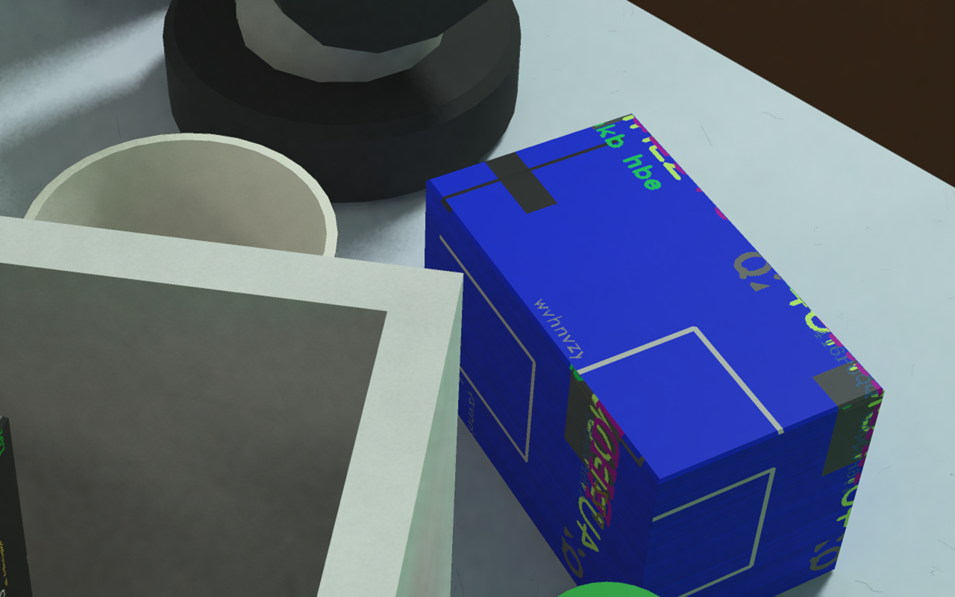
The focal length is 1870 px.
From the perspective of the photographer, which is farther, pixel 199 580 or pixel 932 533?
pixel 932 533

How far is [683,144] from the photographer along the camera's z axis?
0.681 meters

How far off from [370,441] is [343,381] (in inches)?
1.70

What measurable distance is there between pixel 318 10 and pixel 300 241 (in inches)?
3.48

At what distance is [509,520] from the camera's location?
0.556 m

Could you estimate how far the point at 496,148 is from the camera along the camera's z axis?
2.216ft

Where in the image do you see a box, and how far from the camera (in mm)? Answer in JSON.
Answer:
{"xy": [647, 371], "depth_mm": 492}

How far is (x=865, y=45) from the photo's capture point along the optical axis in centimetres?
97.5

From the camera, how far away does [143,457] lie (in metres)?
0.422

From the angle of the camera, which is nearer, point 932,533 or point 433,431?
point 433,431

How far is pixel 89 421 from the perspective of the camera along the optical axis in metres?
0.416

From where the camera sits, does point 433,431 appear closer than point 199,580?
Yes

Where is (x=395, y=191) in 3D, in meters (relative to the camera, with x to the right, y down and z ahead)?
(-0.028, -0.037, 0.648)

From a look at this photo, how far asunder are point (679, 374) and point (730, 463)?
0.029 m

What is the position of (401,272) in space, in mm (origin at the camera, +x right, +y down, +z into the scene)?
(-16, -5, 386)

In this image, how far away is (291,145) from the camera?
2.068 ft

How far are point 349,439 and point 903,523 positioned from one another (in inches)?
8.70

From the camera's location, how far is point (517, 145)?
26.65 inches
